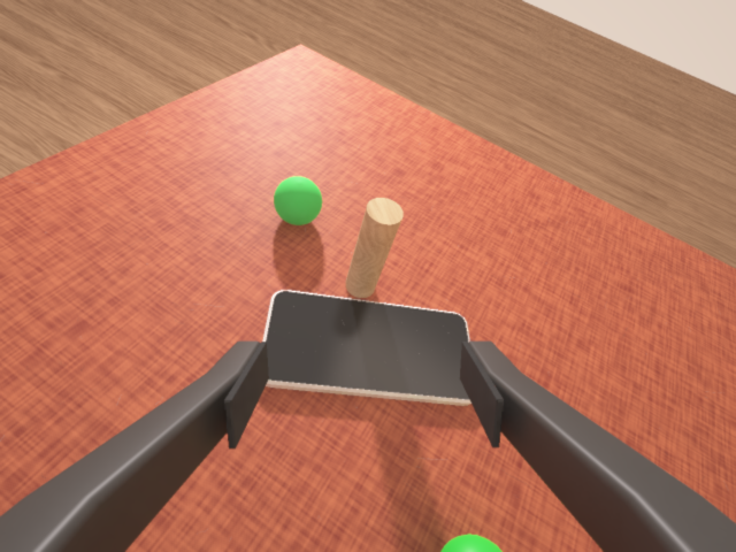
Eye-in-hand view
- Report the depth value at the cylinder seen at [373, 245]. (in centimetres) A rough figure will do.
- Roughly 26 cm
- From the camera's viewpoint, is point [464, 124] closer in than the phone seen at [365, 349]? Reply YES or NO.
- NO
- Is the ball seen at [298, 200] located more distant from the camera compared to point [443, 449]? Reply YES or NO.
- YES
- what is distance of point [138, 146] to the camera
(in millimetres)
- Roughly 359 mm
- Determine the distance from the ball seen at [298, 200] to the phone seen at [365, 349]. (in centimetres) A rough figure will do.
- Roughly 13 cm
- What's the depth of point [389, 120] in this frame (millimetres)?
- Roughly 471 mm
